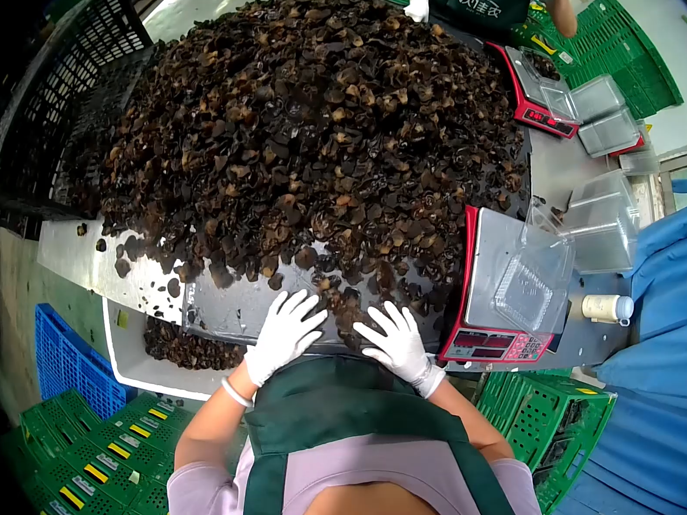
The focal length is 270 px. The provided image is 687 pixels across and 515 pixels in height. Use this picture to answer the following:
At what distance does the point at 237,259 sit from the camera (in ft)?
1.568

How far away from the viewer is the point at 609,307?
47.5 centimetres

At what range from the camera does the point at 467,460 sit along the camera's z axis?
18.4 cm

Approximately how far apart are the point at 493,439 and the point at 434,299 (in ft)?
1.001

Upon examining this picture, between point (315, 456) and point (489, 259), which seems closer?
point (315, 456)

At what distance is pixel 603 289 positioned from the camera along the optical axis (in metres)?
0.624

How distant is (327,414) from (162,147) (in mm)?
521

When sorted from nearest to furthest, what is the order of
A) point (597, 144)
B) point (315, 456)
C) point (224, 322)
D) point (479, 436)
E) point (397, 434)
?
point (315, 456) < point (397, 434) < point (479, 436) < point (224, 322) < point (597, 144)

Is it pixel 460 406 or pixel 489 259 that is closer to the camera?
pixel 460 406

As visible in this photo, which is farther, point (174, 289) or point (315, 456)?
point (174, 289)

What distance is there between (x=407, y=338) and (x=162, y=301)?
0.504 meters

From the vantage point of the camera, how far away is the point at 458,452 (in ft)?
0.645

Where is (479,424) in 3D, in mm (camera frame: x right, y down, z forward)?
(226, 286, 349)

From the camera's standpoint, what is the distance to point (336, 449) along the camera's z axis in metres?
0.195

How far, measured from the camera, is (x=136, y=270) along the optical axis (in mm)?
469

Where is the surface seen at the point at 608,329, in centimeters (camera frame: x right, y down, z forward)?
(98.9, 26.6, 60.2)

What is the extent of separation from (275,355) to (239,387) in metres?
0.087

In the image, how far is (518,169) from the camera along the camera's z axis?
57.6 cm

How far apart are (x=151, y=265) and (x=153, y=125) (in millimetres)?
293

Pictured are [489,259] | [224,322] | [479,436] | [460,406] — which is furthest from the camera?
[224,322]

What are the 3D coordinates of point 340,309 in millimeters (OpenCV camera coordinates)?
(-7, 96, 495)

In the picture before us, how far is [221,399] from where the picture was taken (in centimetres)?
35.9

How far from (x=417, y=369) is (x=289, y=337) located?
23.1cm
